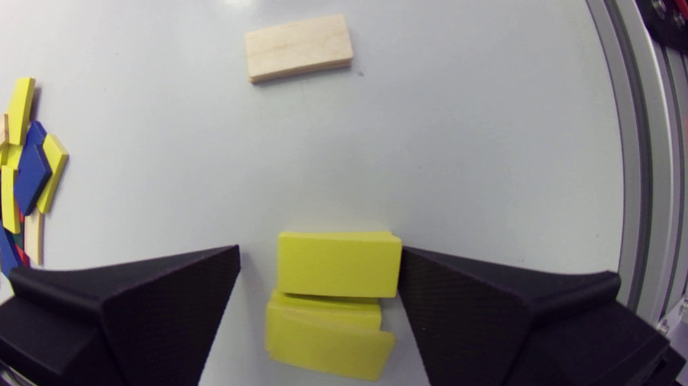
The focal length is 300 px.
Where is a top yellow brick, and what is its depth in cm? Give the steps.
Pixel: (339, 268)
Edge pixels: (277, 265), (400, 265)
Apparent size = 400 - 277 = 123 px
Actual size ~ 4.2 cm
Distance = focal length * actual size / apparent size = 300 * 4.2 / 123 = 10.2 cm
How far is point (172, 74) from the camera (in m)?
0.12
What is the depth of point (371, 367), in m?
0.09
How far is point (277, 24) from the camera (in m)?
0.11
